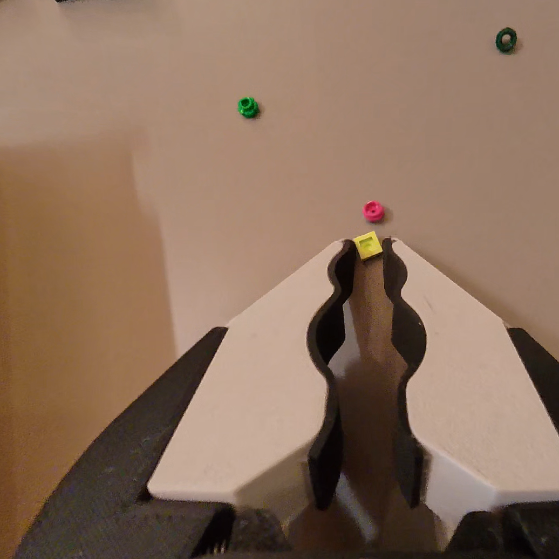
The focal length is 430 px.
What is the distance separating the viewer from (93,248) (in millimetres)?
178

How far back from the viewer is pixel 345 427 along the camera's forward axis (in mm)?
139

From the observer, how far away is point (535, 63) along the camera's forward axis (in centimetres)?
15.1

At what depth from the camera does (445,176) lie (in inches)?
5.92

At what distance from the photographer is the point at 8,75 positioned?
0.207 metres

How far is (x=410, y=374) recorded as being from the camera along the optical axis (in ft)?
0.337

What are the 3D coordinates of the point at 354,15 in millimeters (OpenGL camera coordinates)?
(32, 106, -176)

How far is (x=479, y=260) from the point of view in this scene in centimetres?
14.0

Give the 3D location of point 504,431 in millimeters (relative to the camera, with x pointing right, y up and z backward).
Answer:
(38, -26, -66)

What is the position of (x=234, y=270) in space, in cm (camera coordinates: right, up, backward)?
(-1.3, 0.3, -16.2)

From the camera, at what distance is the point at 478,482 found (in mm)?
59

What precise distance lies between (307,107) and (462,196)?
69mm

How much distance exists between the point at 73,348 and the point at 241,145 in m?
0.094

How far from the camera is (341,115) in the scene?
16.6 cm

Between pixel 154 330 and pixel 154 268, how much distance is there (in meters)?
0.022
